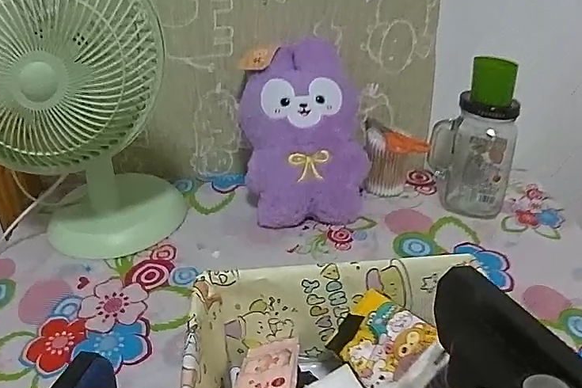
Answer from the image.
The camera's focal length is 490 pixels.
To set a sponge in the opposite half of the image from the green lid, should the robot put it in the left or right half? Answer: Left
Splitting the image with a vertical line between the purple plush rabbit and the green desk fan, is the purple plush rabbit in the right or left part? Answer: Right
Suppose the green lid gets carried past the green desk fan to its far side. Would it go right or left across the image? Answer: Left
In 'the green desk fan is ___ the camera than the purple plush rabbit', which phrase, closer to or farther from, would make the sentence right? Answer: Closer to
